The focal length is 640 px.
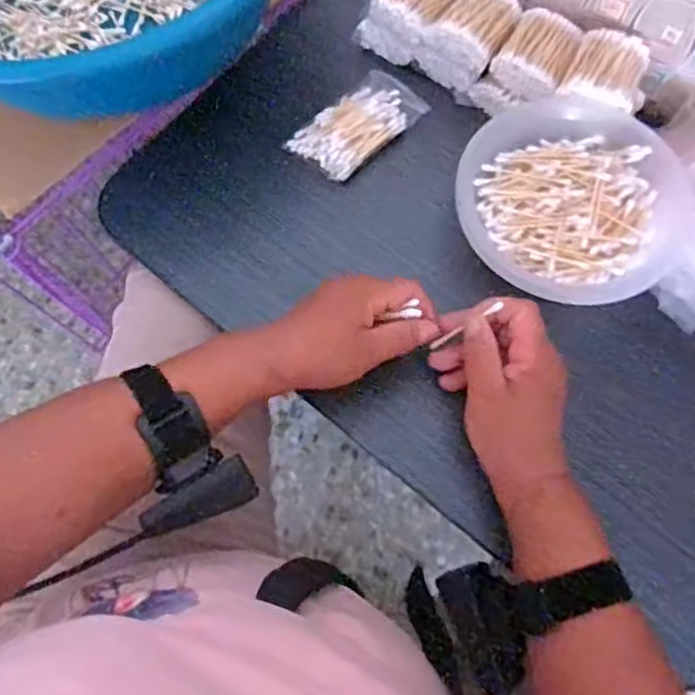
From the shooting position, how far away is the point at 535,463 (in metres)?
0.42

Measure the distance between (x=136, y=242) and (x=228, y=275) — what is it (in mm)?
87

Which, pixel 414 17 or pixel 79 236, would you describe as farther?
pixel 79 236

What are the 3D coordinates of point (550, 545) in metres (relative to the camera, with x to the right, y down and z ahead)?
(0.121, 0.115, 0.409)

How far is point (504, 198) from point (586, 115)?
0.10 m

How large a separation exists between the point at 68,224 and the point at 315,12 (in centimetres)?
64.0

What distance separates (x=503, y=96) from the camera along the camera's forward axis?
0.55 meters

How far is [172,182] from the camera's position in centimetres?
57.6

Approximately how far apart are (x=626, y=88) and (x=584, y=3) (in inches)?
3.41

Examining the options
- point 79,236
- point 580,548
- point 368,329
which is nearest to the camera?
point 580,548

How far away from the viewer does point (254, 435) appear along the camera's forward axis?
1.944 feet

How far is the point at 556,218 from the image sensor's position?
0.49m

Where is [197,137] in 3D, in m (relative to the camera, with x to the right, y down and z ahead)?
(-0.142, -0.199, 0.584)

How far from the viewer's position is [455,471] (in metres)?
0.49

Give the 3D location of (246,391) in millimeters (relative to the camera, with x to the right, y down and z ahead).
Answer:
(-66, 26, 428)

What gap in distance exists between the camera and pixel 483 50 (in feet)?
1.72

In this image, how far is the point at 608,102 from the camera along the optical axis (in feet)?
1.63

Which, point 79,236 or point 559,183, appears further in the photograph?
point 79,236

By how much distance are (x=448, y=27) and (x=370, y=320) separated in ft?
0.91

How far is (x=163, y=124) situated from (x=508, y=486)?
43.5 centimetres

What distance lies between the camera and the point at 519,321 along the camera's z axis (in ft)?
1.43

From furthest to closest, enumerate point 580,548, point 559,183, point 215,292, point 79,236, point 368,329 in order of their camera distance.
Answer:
point 79,236 → point 215,292 → point 559,183 → point 368,329 → point 580,548

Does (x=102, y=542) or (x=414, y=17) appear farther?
(x=414, y=17)
